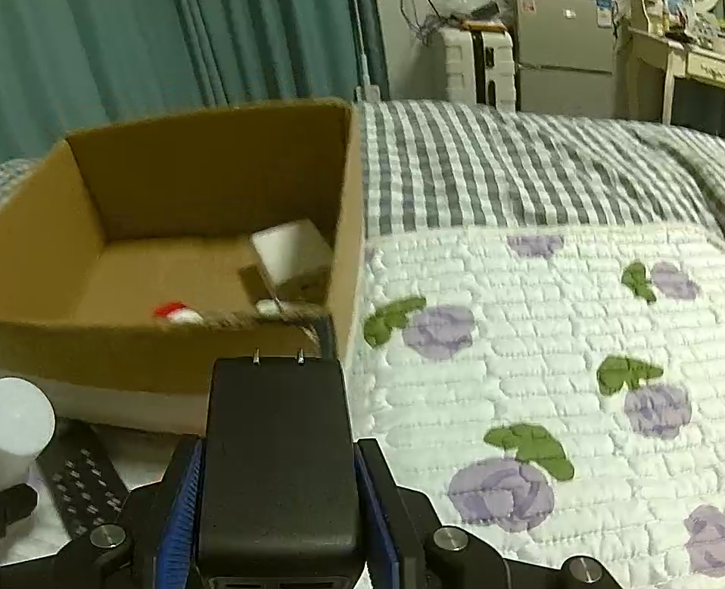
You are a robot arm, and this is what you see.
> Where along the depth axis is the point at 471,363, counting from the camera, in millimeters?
262 millimeters
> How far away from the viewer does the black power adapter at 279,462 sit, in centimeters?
10.1 centimeters
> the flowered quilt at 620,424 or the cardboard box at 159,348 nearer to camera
the cardboard box
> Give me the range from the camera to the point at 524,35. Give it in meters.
1.458 meters
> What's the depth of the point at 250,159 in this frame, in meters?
0.311 meters
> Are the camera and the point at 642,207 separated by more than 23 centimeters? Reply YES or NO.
YES
